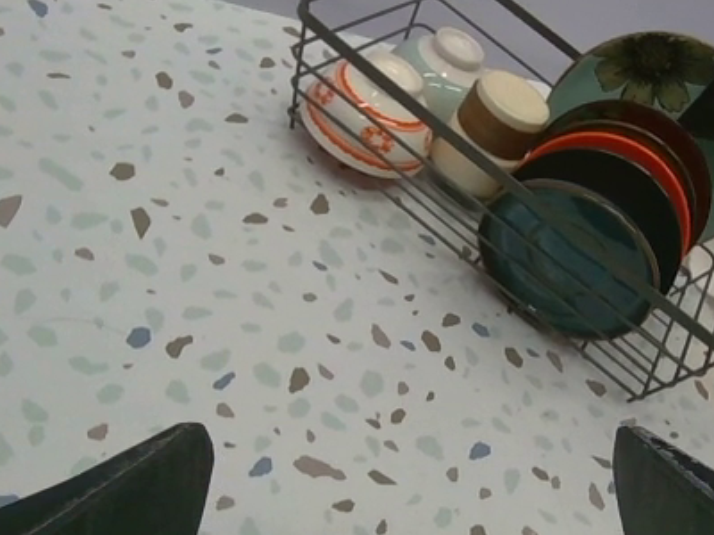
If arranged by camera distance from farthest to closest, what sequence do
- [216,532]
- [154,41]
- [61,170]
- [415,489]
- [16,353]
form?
1. [154,41]
2. [61,170]
3. [415,489]
4. [16,353]
5. [216,532]

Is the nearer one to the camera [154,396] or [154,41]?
[154,396]

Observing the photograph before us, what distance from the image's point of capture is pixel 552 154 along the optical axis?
1.649 feet

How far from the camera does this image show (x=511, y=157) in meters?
0.564

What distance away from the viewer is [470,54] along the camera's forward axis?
2.064 feet

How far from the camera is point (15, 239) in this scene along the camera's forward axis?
16.93 inches

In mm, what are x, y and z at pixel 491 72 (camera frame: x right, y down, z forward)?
(110, -157, 565)

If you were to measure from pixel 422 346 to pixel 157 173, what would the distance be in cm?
21.9

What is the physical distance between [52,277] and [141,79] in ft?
0.678

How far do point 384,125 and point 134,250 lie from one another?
0.198m

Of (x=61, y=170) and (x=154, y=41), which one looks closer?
(x=61, y=170)

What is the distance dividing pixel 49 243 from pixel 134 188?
0.074 metres

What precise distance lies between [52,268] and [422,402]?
238 mm

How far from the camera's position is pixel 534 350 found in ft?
1.757

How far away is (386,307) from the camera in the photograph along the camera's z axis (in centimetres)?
50.6

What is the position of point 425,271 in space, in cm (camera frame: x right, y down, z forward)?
(5.5, 0.4, 54.7)

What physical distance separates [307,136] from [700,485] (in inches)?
20.81

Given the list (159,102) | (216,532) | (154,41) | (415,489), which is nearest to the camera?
(216,532)

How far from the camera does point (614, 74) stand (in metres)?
0.587

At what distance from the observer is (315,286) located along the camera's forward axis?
19.41 inches

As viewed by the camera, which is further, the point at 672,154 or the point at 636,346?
the point at 636,346

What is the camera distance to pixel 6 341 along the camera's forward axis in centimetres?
38.7

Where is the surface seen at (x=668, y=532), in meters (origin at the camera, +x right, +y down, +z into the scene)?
(0.050, 0.043, 0.103)
